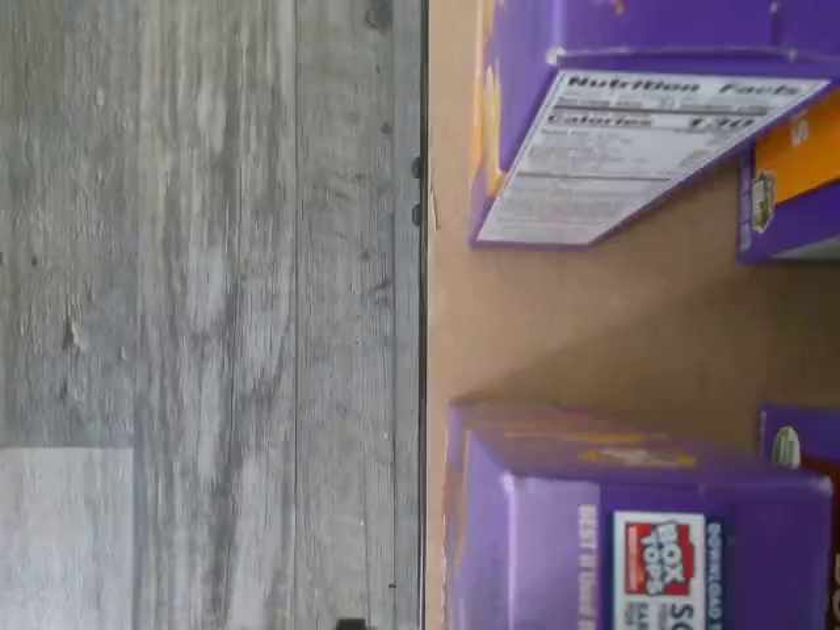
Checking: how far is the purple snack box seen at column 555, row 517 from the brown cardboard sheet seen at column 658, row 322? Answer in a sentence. Measured in 3D, the distance from the purple snack box seen at column 555, row 517 to the brown cardboard sheet seen at column 658, row 322 is 8.5 in.
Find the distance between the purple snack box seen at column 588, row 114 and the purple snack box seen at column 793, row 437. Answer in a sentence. In the real scene, the purple snack box seen at column 588, row 114 and the purple snack box seen at column 793, row 437 are separated by 7.4 in, point to point.
